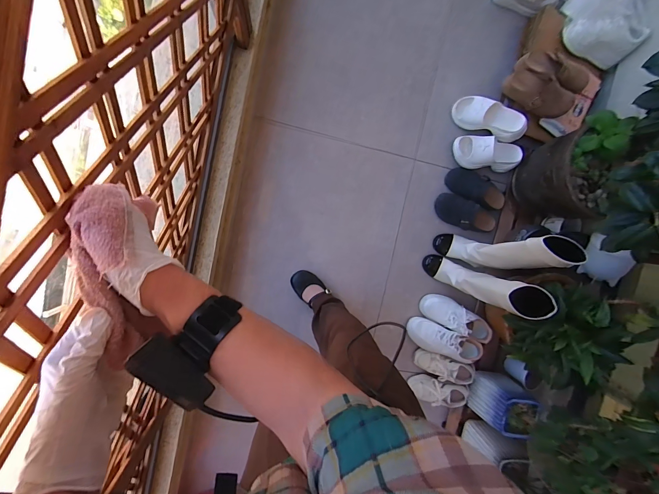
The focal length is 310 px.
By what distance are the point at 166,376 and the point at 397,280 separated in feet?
3.30

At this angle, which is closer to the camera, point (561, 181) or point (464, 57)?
point (561, 181)

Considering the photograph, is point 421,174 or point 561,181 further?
point 421,174

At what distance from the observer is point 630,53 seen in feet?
3.41

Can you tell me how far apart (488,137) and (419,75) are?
1.053ft

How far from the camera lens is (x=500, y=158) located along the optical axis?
109.0cm

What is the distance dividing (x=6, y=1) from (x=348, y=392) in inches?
13.78

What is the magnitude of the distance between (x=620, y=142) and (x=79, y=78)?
1209mm

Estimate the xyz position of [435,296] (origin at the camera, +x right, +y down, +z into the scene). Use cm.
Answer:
(40.0, 18.8, 117.6)

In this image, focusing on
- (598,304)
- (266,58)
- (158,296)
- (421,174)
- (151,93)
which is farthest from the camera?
(421,174)

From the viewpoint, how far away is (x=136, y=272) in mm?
268

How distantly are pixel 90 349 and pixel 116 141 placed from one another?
0.22 m

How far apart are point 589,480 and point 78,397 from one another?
1.02 m

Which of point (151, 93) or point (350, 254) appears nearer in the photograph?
point (151, 93)

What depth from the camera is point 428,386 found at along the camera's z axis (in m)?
1.17

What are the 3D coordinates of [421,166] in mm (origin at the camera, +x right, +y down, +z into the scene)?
(333, -292, 1126)

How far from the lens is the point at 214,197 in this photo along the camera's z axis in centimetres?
89.8

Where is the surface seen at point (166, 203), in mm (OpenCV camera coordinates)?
(-285, -76, 541)

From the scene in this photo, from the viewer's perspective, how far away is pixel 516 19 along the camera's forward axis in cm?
109.0

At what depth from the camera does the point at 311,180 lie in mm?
1116

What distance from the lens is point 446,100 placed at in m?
1.13

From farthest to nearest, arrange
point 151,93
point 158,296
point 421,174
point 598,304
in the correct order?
point 421,174, point 598,304, point 151,93, point 158,296

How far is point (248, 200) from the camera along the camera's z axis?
1095 millimetres
